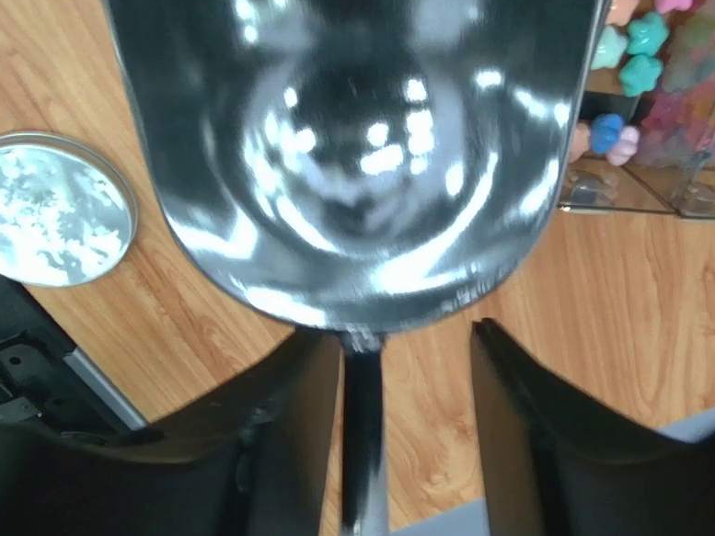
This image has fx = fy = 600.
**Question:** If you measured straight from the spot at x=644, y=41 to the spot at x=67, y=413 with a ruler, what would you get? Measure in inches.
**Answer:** approx. 16.5 in

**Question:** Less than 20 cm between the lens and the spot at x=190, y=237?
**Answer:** yep

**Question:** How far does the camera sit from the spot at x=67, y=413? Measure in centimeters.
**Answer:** approx. 40.4 cm

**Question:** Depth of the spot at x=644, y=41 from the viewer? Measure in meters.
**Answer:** approx. 0.306 m

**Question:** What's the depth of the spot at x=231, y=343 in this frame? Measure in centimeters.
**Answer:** approx. 40.1 cm

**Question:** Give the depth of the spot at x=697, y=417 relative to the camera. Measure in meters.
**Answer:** approx. 0.536 m

